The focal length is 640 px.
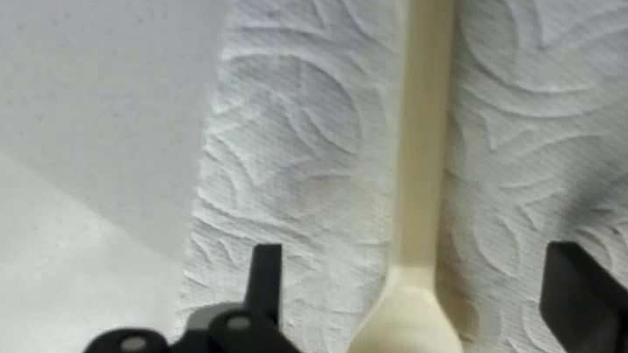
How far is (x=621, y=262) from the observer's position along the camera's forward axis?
0.175 metres

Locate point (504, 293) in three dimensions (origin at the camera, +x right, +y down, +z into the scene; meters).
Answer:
(0.054, 0.033, 0.182)

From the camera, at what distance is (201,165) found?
0.161m

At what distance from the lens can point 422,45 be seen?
5.53 inches

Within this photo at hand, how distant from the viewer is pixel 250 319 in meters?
0.121

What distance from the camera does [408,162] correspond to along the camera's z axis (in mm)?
156

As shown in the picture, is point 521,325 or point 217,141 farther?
point 521,325

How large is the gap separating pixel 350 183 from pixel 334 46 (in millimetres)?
37

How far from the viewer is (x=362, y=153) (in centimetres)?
15.8

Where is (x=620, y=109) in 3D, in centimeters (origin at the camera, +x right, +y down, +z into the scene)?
(7.0, -1.5, 15.0)

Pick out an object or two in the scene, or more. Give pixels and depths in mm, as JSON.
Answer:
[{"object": "spoon", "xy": [423, 152], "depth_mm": 155}, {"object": "napkin", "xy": [304, 108], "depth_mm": 151}]

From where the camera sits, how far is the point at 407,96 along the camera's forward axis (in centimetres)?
14.7

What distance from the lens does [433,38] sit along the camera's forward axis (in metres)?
0.139

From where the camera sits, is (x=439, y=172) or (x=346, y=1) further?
(x=439, y=172)

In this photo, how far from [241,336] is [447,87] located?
0.072 metres

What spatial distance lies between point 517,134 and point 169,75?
0.082m

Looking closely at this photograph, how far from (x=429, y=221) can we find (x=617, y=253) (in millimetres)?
53
